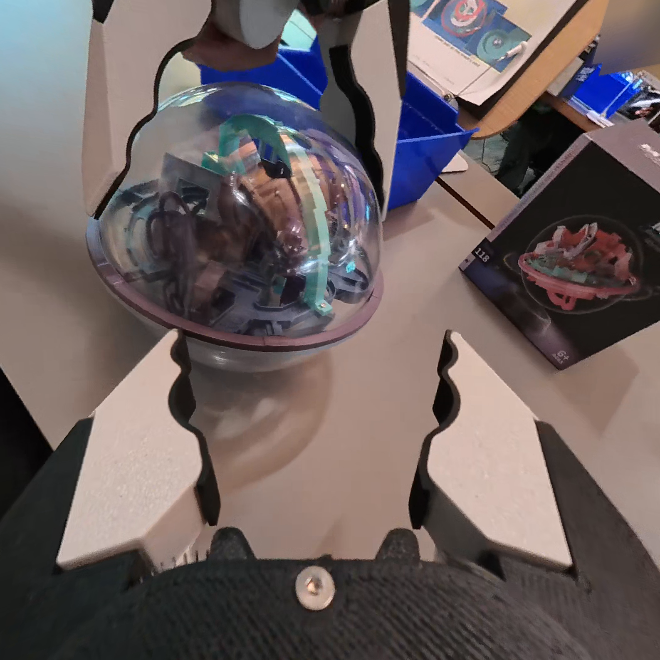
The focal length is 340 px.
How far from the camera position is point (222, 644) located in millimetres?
40

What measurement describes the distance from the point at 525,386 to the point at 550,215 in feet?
0.573

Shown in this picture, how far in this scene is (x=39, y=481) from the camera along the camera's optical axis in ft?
0.209

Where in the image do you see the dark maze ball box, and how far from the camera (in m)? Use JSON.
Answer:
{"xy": [606, 258], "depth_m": 0.335}

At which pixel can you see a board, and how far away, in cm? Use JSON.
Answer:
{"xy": [498, 20], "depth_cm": 43.6}

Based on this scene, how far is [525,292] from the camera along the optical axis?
15.47 inches

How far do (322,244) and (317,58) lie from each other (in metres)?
0.516

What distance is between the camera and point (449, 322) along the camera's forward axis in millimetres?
372

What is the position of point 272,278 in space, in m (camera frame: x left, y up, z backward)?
(0.026, 0.022, -0.149)

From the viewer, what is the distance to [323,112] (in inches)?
8.52

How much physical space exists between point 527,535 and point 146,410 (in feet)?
0.288

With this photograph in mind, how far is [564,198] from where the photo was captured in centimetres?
34.3

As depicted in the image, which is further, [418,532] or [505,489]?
[418,532]

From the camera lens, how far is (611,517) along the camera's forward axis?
6.3 centimetres

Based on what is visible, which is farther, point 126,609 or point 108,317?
point 108,317

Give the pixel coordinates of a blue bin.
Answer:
(424, 137)

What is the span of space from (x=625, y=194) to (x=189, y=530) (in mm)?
407

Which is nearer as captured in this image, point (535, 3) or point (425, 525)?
point (425, 525)

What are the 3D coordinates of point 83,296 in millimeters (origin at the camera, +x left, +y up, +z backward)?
(176, 23, -232)

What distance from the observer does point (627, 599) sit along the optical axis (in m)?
0.051

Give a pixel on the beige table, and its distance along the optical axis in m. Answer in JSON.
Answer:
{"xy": [412, 301], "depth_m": 0.369}
